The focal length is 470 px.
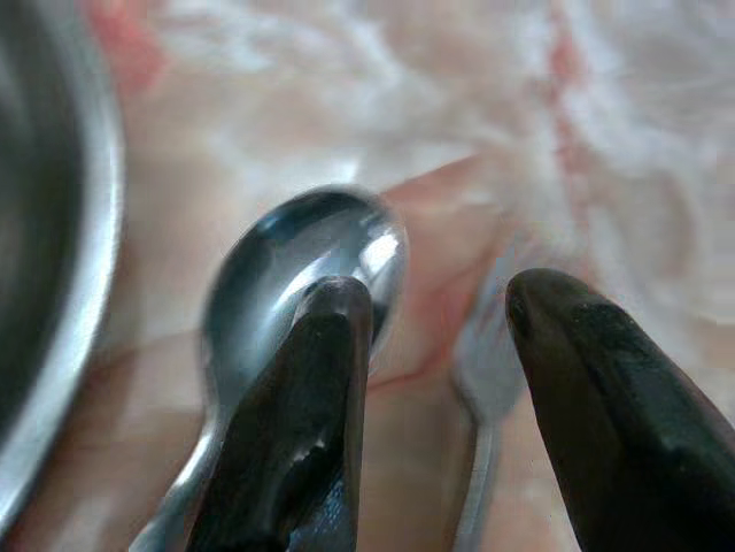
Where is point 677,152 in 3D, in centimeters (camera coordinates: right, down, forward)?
(15.7, -6.2, 22.9)

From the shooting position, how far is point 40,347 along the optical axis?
67 mm

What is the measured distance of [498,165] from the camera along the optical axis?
6.78 inches

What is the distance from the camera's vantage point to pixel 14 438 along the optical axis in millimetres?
63

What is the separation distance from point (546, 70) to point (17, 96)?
0.662 ft

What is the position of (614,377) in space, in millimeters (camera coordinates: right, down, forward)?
(34, 14, 63)

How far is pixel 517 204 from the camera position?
0.168m

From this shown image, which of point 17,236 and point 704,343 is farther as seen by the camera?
point 704,343

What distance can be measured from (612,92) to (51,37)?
23.4 cm

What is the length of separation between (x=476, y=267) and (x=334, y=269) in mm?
52

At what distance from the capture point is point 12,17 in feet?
0.277

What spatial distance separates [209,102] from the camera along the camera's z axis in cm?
13.4

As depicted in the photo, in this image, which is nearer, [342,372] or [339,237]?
[342,372]

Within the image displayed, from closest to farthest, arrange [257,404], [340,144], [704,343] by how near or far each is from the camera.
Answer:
1. [257,404]
2. [340,144]
3. [704,343]

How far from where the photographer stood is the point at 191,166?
12.3cm

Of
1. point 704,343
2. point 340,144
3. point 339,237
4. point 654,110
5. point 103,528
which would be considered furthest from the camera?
point 654,110

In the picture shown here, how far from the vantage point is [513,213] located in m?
0.165

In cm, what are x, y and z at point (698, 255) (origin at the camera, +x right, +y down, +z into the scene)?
(14.9, -0.9, 20.3)

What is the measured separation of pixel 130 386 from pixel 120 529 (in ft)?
0.089

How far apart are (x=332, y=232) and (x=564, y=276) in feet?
0.195

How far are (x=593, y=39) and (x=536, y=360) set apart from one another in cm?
22.3

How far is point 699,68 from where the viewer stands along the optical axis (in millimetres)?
278
